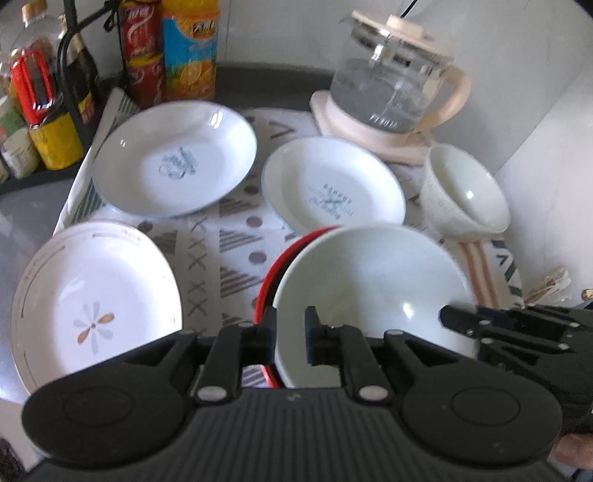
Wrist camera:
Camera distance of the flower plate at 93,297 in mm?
219 millimeters.

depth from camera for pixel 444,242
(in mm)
345 millimeters.

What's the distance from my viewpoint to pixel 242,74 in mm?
403 millimeters.

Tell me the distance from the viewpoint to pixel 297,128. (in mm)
390 millimeters.

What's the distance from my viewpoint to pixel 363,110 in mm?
332 millimeters.

